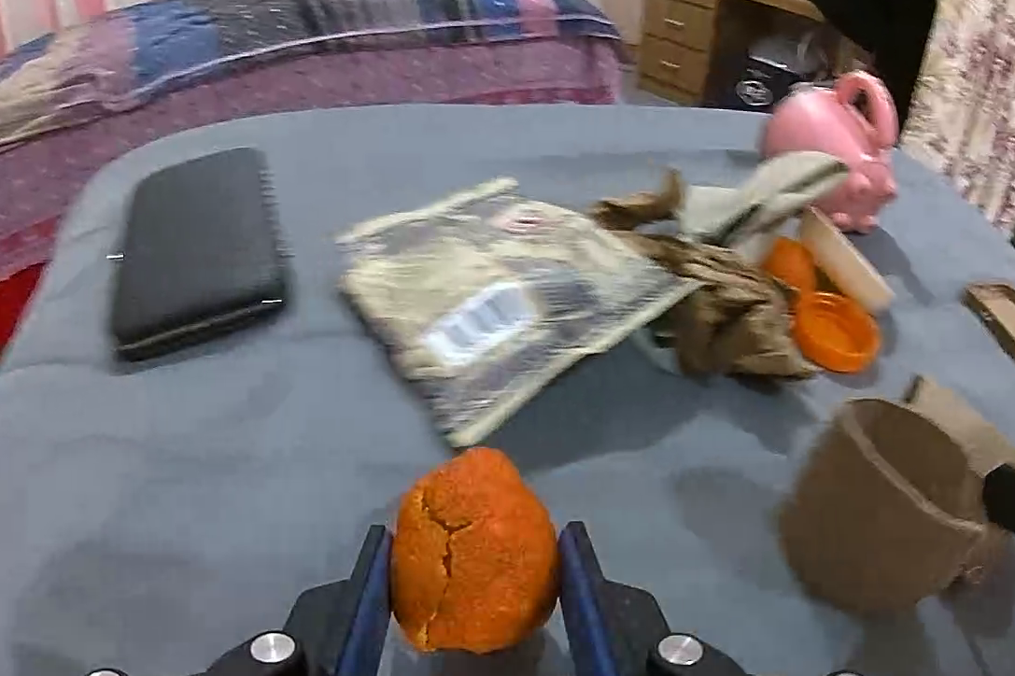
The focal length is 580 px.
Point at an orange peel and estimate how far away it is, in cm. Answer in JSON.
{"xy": [475, 568], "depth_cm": 9.9}
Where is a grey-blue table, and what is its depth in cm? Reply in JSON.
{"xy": [176, 479], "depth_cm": 16.2}
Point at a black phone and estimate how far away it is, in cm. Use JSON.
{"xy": [200, 255], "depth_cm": 22.3}
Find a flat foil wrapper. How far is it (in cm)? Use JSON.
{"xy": [513, 302], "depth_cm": 18.3}
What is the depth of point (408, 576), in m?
0.102
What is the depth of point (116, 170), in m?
0.313
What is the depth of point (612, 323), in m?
0.178
